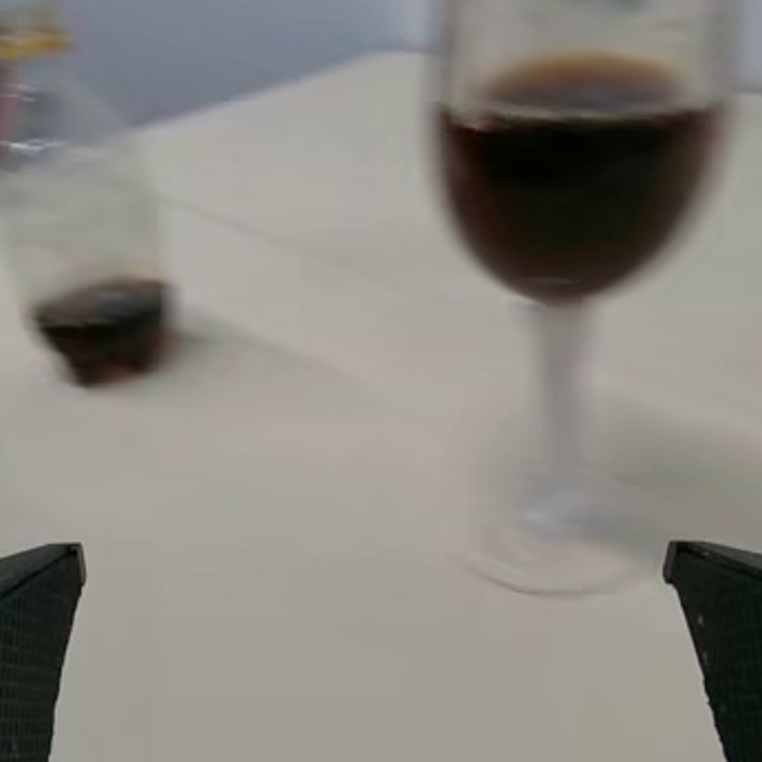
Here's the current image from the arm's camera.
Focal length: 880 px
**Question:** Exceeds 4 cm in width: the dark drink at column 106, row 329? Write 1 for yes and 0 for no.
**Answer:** 1

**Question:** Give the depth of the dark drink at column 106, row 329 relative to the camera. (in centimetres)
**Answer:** The camera is 38.9 cm from the dark drink at column 106, row 329.

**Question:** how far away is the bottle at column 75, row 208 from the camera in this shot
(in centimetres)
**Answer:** Approximately 36.0 cm.

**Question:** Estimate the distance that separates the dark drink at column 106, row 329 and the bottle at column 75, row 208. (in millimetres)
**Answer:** The distance is about 54 mm.

